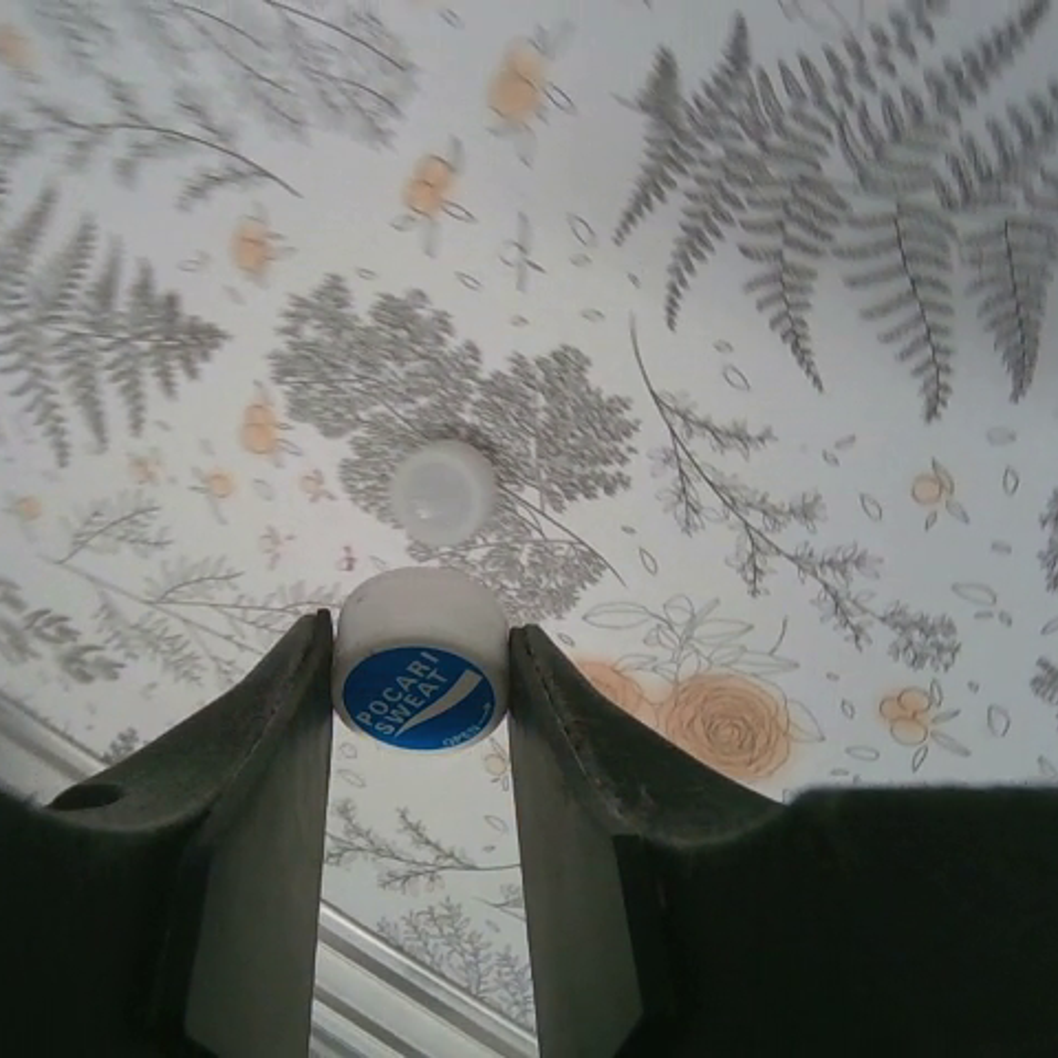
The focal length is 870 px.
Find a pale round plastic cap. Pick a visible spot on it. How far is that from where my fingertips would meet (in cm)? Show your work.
Where the fingertips would meet: at (423, 637), depth ≈ 14.9 cm
Pale round plastic cap: at (441, 486), depth ≈ 26.4 cm
Forward = object depth - fingertip depth = 26.4 - 14.9 = 11.5 cm
Right of the fingertips ≈ 0.4 cm
Down from the fingertips ≈ -3.1 cm
Distance = sqrt(forward^2 + right^2 + down^2) = sqrt(11.5^2 + 0.4^2 + (-3.1)^2) = 11.9 cm
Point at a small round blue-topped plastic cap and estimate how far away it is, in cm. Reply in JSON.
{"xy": [422, 633], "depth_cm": 12.5}
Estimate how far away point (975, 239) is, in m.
0.214
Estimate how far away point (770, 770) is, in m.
0.268
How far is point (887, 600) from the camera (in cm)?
24.3
